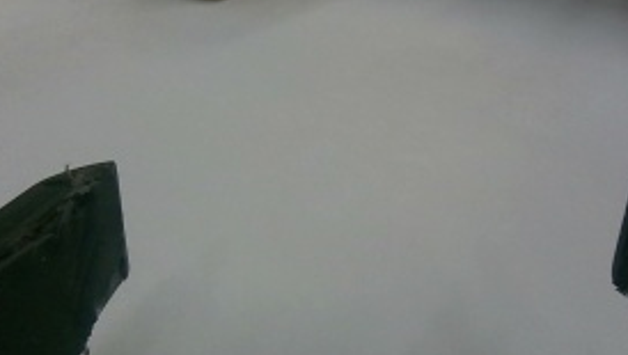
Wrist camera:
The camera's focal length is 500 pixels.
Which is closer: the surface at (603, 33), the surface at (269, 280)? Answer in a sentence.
It's the surface at (269, 280).
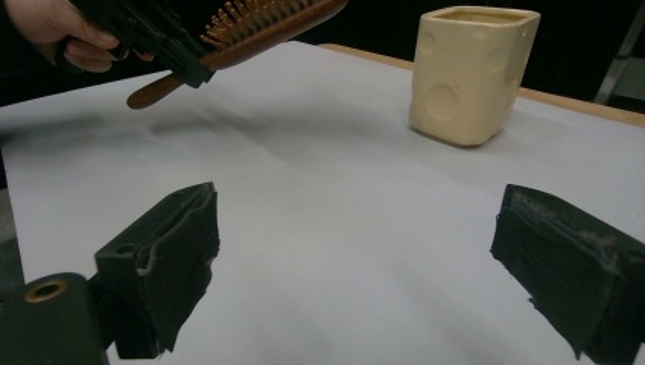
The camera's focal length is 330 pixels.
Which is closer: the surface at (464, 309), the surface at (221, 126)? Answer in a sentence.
It's the surface at (464, 309).
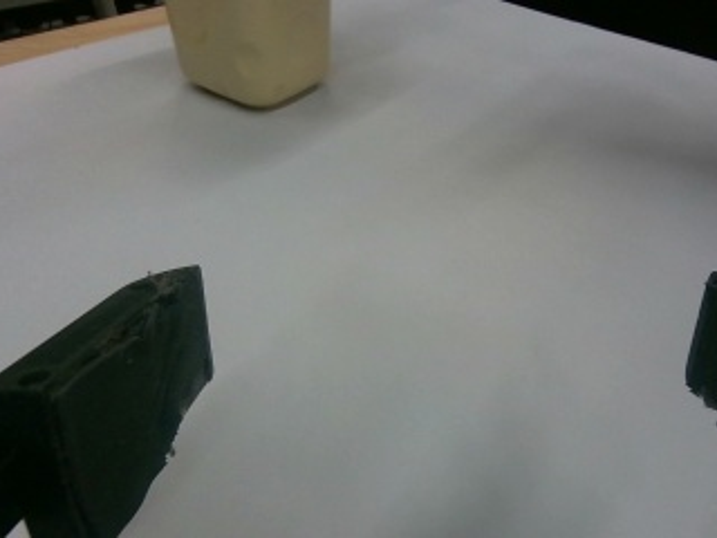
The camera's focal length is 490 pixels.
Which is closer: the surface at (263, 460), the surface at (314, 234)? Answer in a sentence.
It's the surface at (263, 460).
